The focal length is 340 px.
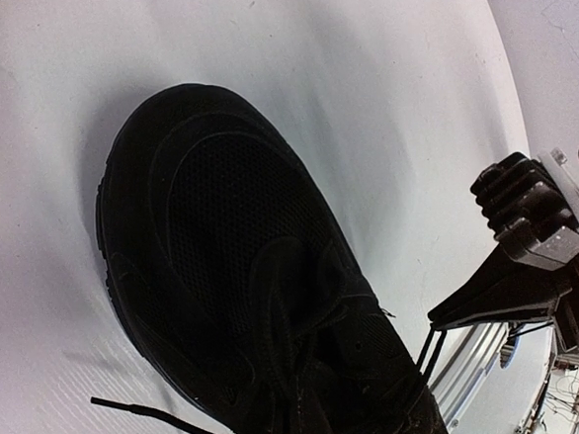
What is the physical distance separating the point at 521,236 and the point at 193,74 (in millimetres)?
163

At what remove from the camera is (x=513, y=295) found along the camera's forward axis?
5.60 inches

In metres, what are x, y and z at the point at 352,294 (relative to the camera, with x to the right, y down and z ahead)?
(0.024, 0.030, 0.127)

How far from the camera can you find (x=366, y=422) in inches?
4.67

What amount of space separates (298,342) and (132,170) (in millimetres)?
84

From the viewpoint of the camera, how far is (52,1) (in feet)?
0.374

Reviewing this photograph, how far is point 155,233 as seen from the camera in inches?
4.19

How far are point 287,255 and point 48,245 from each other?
0.350 ft

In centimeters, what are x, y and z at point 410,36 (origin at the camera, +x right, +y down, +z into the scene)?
(11.4, -17.1, 27.3)

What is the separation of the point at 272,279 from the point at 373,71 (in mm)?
199

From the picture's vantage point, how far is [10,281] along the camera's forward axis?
11.2cm

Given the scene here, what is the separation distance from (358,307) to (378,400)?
4.2 cm

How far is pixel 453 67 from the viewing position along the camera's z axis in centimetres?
31.9

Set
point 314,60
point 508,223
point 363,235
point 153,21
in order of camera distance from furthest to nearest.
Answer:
point 363,235 → point 314,60 → point 153,21 → point 508,223

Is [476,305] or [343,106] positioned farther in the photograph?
[343,106]

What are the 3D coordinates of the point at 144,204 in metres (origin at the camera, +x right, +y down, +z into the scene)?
(-0.049, -0.004, 0.106)

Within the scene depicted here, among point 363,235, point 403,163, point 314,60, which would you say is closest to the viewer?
point 314,60

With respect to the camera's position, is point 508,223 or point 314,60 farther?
point 314,60

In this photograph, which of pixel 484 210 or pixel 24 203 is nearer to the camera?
pixel 484 210

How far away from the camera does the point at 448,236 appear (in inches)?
12.07

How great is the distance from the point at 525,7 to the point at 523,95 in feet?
0.515

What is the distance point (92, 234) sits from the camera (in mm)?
135

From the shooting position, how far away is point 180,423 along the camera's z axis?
15.7 cm
